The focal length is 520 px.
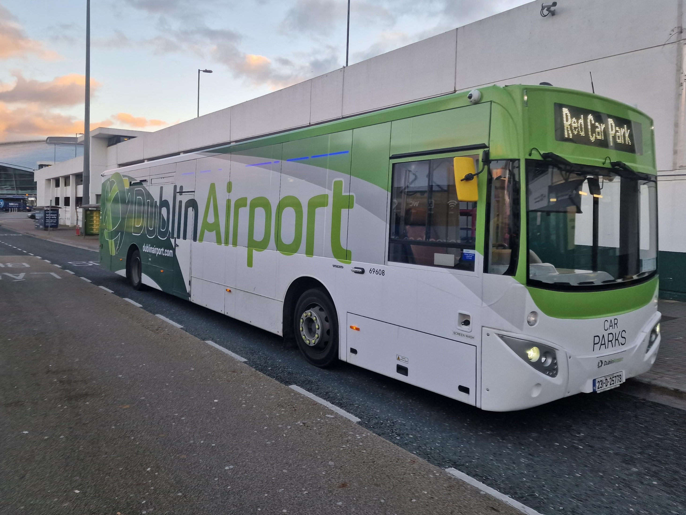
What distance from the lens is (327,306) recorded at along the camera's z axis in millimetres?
6168

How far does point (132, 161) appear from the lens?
131 feet

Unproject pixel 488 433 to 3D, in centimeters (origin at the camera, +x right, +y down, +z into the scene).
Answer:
(128, 155, 457)

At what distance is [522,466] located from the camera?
156 inches

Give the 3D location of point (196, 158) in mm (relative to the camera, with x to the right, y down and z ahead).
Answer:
(-2602, -1761, 9203)

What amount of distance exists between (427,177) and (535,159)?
101cm

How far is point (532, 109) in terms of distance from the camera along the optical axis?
13.9 ft

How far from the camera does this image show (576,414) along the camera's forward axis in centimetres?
509

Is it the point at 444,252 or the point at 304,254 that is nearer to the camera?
the point at 444,252

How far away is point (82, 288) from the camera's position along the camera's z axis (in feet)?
41.2

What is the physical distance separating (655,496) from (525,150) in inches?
104

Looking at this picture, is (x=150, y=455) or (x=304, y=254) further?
(x=304, y=254)

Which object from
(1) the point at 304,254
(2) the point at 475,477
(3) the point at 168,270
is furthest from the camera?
(3) the point at 168,270

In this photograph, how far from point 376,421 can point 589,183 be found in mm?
2879

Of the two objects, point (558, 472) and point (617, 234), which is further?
point (617, 234)

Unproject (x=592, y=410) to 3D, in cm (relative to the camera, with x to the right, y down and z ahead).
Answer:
(251, 154, 521)

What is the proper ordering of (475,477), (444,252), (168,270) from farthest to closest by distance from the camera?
1. (168,270)
2. (444,252)
3. (475,477)

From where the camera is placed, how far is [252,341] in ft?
25.5

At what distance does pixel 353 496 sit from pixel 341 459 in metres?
0.53

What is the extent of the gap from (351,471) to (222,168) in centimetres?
577

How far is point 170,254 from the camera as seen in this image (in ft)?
33.0

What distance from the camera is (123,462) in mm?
3850

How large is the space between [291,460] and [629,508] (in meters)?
2.32
